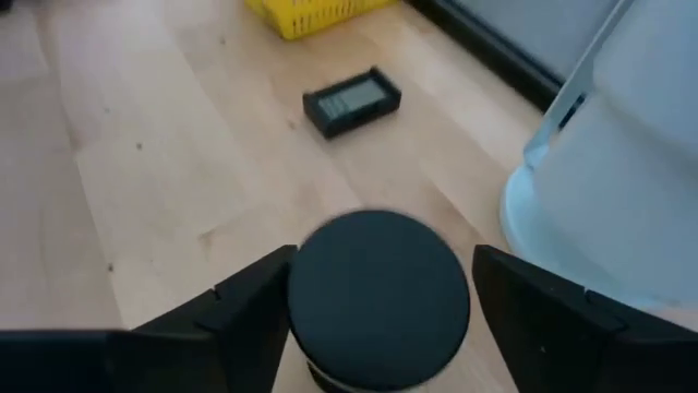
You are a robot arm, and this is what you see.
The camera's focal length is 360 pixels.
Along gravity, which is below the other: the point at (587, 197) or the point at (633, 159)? The point at (587, 197) is lower.
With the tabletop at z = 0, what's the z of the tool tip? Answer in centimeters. The tips are 8.7 centimetres up.
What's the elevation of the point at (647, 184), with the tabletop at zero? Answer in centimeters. It's 9.7 centimetres up.
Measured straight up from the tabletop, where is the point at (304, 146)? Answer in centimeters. Its height is 0.0 centimetres.
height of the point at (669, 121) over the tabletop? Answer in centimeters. It's 11.6 centimetres up.
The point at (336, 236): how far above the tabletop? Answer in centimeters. It's 10.0 centimetres up.
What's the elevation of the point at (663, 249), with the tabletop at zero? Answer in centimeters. It's 8.3 centimetres up.
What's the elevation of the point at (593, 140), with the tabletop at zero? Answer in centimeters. It's 8.8 centimetres up.
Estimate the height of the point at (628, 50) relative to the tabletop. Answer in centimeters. It's 11.8 centimetres up.
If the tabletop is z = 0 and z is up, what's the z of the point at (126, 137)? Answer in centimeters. Its height is 0.0 centimetres.
